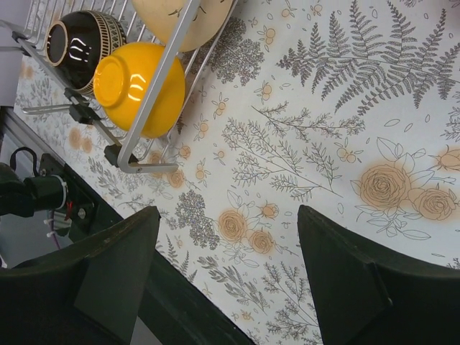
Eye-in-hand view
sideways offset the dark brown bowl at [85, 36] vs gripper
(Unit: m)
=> left by 0.171 metres
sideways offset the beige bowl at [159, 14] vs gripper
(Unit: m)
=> left by 0.066 metres
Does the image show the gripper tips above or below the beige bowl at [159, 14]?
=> below
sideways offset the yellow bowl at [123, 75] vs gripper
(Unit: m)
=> left by 0.105 metres
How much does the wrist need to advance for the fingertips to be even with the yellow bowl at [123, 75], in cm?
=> ~17.5 centimetres
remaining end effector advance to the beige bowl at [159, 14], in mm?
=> ~200 millimetres
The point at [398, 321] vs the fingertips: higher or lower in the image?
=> lower
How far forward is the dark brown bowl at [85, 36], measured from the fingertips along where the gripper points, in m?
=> ~0.257 metres
